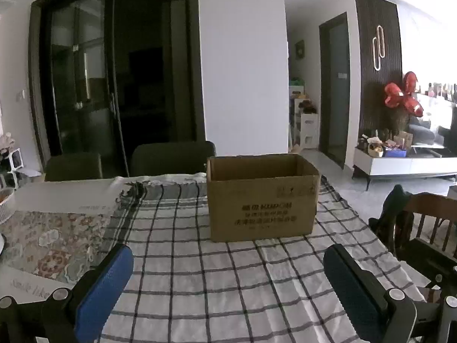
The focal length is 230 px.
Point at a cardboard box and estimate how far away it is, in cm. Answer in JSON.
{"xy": [265, 196], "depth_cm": 45.1}
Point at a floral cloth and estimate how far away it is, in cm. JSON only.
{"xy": [52, 245], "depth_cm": 46.5}
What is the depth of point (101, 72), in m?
1.481
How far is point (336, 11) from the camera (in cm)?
221.5
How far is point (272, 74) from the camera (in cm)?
144.6
